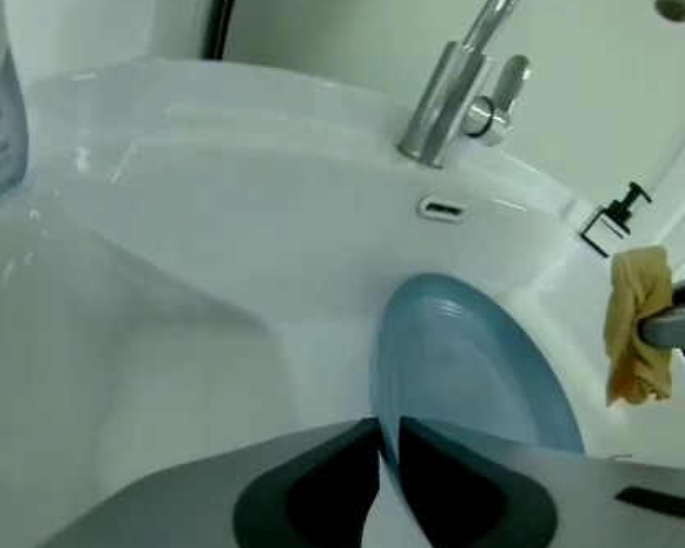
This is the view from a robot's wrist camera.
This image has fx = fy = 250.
I want to know how far the surface at (619, 297) is from the camera.
Answer: 122 mm
Check: the surface at (401, 193) nearer than 410 mm to camera? Answer yes or no.
Answer: Yes
Does the surface at (515, 291) sit beyond the 180 mm mark from the camera? Answer yes or no.
Answer: Yes
Looking at this photo, is the surface at (571, 96) farther from the camera than the surface at (345, 109)? Answer yes or no.
Answer: Yes
I'm wondering how far the surface at (571, 96) is from the surface at (619, 297).
Answer: 548 mm
Checking: how far is the surface at (255, 279) from my camera right now?
Answer: 194 mm
Please determine how far apart the surface at (515, 291) and the surface at (255, 279) are.
Answer: 347 mm
I want to know how far the surface at (401, 193) is from the surface at (190, 104).
Answer: 187 mm
